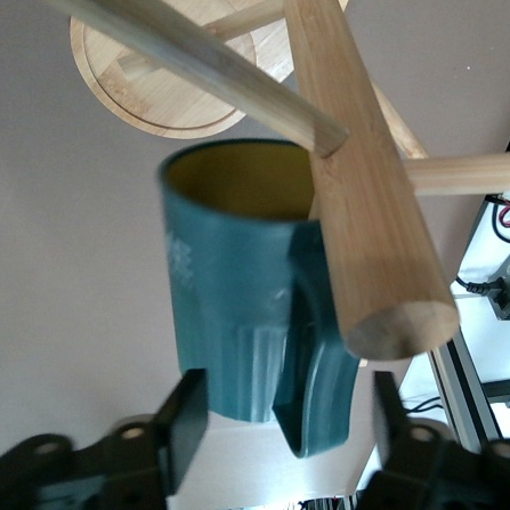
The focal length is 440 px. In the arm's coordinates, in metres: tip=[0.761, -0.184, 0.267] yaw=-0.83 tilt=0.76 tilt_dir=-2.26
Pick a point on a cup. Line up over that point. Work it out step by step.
Cup: at (234, 293)
Going straight down, the gripper lands at: (288, 408)
Offset right in the image ≈ -0.012 m
Offset up in the image ≈ 0.057 m
Image right, in the arm's axes = (cos(yaw), sin(yaw)) = (cos(-0.83), sin(-0.83)) = (0.675, -0.738)
Image up, in the arm's axes = (-sin(yaw), cos(yaw)) = (0.738, 0.675)
Move = offset right × image right + offset up × image up = -0.012 × (0.675, -0.738) + 0.057 × (0.738, 0.675) = (0.034, 0.047) m
New position = tip + move = (0.761, -0.184) + (0.034, 0.047) = (0.795, -0.137) m
Length of the move = √(0.034² + 0.047²) = 0.058 m
Lined up to begin with (within 0.02 m)? 0.058 ≥ 0.02, so no
